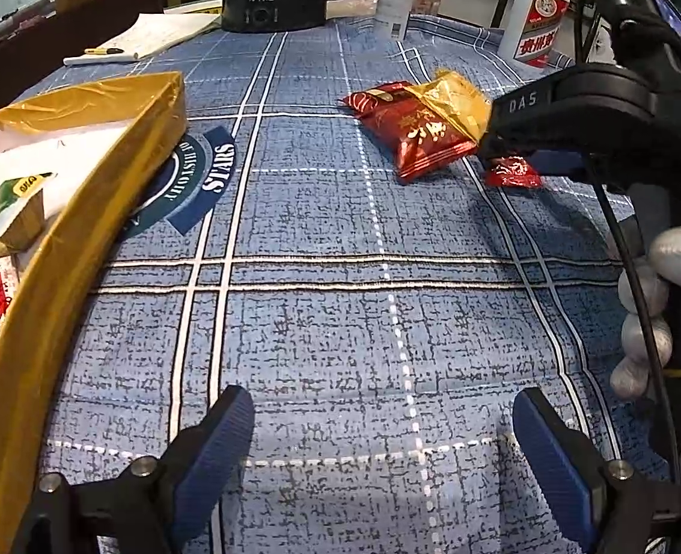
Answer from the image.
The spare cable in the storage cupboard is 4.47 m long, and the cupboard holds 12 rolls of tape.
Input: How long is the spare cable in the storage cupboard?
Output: The spare cable is 4.47 m long.
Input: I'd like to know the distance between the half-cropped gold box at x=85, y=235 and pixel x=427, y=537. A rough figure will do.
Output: Estimated: 170 mm.
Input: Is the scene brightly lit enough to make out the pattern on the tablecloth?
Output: Yes, the light is good enough to see the tablecloth's pattern clearly.
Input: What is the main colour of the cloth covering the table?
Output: Blue
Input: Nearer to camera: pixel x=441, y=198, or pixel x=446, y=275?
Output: Pretty sure it's pixel x=446, y=275.
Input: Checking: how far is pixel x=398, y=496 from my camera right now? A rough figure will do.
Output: I'd say 101 mm.
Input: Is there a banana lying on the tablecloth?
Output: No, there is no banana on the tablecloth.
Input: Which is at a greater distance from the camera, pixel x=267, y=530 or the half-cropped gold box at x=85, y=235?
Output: The half-cropped gold box at x=85, y=235 is further away.
